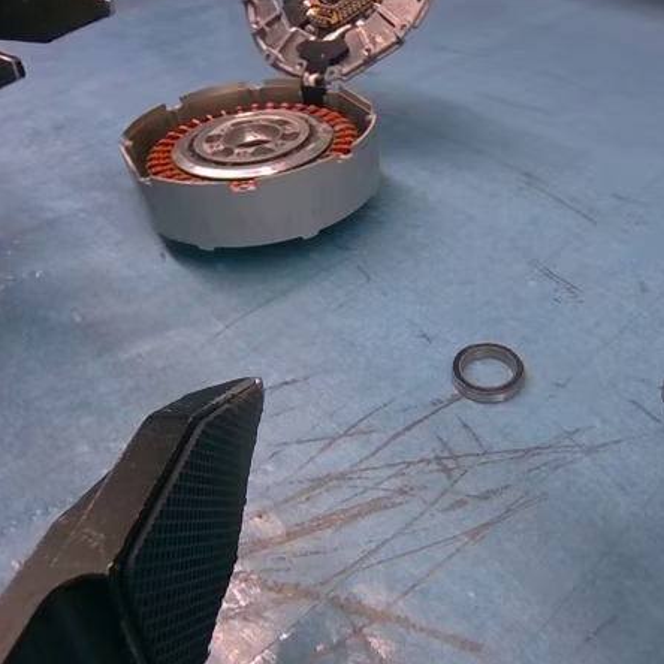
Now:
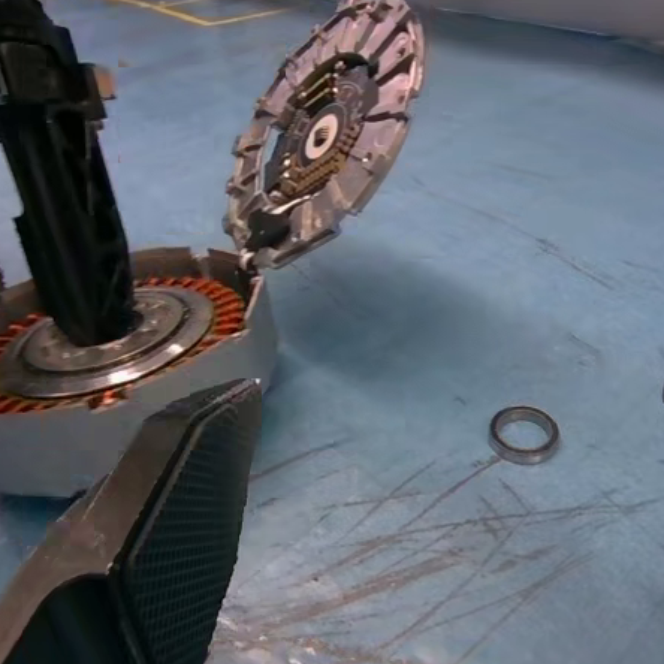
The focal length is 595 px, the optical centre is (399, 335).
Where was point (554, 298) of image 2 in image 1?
[534, 233]
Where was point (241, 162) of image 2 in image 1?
moved
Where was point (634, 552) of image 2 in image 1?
[592, 492]
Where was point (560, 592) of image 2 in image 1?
[509, 532]
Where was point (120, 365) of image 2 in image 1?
moved
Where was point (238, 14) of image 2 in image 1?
out of view
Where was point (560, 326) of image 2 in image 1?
[537, 262]
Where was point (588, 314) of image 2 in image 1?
[568, 250]
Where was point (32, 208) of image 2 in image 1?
moved
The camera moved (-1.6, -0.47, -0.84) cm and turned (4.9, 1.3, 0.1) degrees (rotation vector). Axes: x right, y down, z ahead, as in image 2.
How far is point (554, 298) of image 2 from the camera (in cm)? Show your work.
Match in image 1: (534, 233)
Lens distortion: small
With the camera's turn undone = (534, 233) rotated by (-4.9, -1.3, -0.1) degrees = (518, 285)
Parallax in x = 518 - 554 = -36 px
Pixels from centre = 518 - 399 = 119 px
Depth = (focal length × move right - pixels from centre × move ahead) / parallax = (595 × (-1.6) - 119 × (-0.84)) / (-36) = (-952 - (-99.96)) / (-36) = -852.04 / (-36) = 23.7 cm
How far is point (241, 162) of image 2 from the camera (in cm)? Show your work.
Match in image 1: it moved, so can't triangulate
Depth by eye ≈ 20.5 cm
